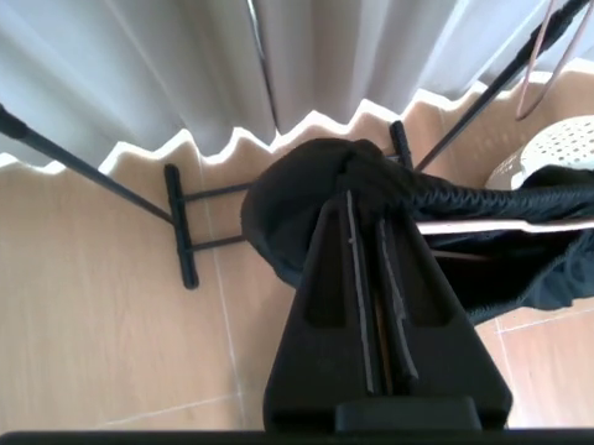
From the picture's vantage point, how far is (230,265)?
1.305m

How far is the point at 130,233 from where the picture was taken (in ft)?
4.363

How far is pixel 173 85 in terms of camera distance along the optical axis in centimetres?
90.9

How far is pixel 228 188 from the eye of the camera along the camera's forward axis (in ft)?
4.184

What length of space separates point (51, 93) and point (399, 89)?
2.777ft

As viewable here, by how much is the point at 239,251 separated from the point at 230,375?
0.380 m

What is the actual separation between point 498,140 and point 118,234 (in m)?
1.277

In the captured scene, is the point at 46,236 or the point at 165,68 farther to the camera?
the point at 46,236

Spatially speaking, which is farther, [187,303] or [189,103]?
[187,303]

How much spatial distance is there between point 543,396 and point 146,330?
1.230m

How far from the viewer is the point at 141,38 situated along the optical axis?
2.459ft

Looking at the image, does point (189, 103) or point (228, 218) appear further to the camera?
point (228, 218)

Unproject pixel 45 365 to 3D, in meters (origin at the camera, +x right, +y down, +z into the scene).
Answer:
(-0.750, 0.428, 1.270)

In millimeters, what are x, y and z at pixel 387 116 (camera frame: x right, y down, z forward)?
(301, -351, 1310)

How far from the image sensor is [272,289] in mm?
1297

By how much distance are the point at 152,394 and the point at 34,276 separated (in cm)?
52.0

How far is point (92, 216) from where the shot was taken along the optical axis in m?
1.346

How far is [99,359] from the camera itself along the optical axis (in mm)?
1269

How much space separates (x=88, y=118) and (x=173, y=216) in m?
0.389

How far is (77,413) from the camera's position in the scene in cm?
125.6

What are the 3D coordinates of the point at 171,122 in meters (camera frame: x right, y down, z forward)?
(-0.332, -0.268, 1.109)
